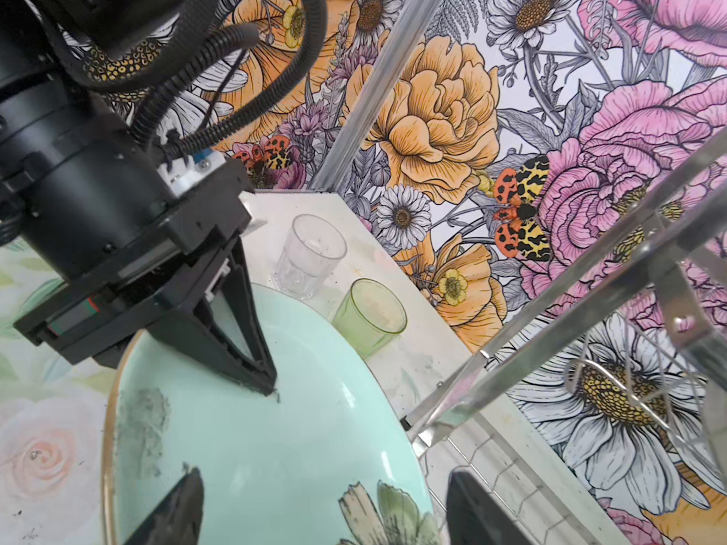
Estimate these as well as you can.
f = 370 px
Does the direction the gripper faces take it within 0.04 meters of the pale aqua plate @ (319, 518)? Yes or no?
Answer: no
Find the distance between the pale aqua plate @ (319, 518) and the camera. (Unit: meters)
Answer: 0.187 meters
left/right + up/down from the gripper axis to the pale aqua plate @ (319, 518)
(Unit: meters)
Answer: left 0.001 meters, then down 0.096 meters
